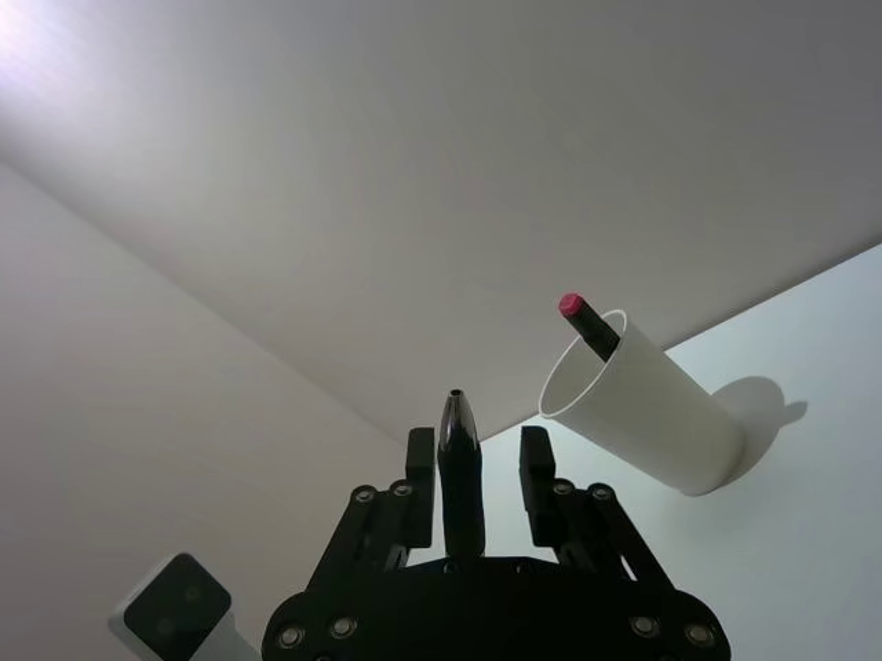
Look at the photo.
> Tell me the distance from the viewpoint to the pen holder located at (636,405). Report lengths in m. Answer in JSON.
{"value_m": 0.322}
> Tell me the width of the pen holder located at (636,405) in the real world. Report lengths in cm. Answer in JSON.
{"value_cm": 6.7}
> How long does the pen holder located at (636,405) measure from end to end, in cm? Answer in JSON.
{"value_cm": 13.0}
